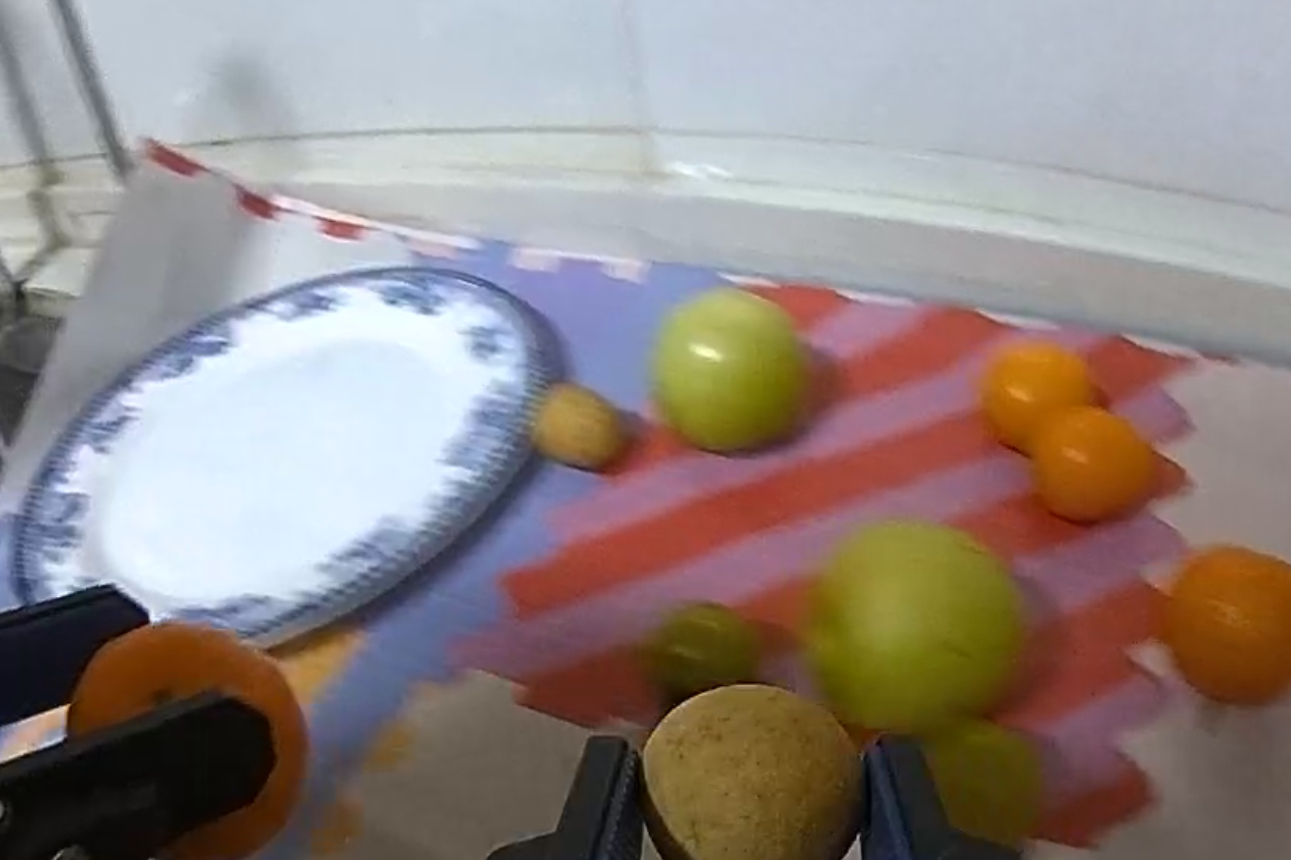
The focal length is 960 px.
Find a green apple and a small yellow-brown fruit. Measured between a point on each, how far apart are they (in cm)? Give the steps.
Green apple: at (913, 616), depth ≈ 19.5 cm
Small yellow-brown fruit: at (749, 771), depth ≈ 11.0 cm
Difference across the image ≈ 3.5 cm
Depth difference = 19.5 - 11.0 = 8.5 cm
Straight-line distance = √(difference across the image² + depth difference²) = √(3.5² + 8.5²) = 9.2 cm
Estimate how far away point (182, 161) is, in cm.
36.1
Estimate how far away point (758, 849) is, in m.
0.109
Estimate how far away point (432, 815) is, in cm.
21.4
